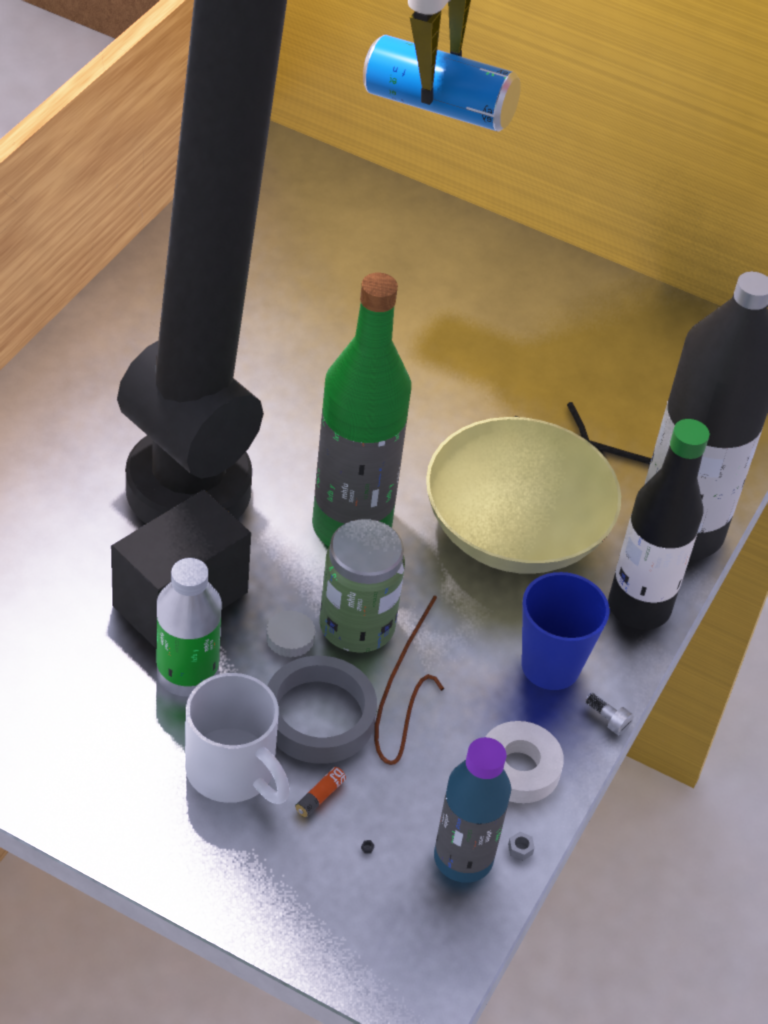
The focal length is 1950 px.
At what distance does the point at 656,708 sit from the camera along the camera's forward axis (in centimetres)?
258.3

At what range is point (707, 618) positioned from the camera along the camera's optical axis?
2.419 metres

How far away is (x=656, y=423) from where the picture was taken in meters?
1.960

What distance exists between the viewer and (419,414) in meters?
1.939

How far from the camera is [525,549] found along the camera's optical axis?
182.8 cm

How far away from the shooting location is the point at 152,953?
7.942ft

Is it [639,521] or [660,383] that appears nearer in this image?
[639,521]

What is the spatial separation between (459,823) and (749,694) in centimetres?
132.4

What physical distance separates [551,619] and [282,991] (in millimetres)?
420

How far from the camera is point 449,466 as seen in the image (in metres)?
1.847

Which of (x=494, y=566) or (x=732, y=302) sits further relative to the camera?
(x=494, y=566)

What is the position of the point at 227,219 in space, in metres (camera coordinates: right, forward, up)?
(-0.127, 1.574, 0.237)

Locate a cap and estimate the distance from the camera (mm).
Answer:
(290, 633), 1728 mm

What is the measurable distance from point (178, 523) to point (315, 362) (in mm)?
334

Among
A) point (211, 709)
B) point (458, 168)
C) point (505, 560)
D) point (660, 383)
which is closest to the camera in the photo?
point (211, 709)

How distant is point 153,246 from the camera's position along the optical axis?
2.069 metres

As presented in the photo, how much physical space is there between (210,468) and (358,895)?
0.414 metres

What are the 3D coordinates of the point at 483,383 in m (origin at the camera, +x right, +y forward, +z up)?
(0.101, 1.976, 0.131)
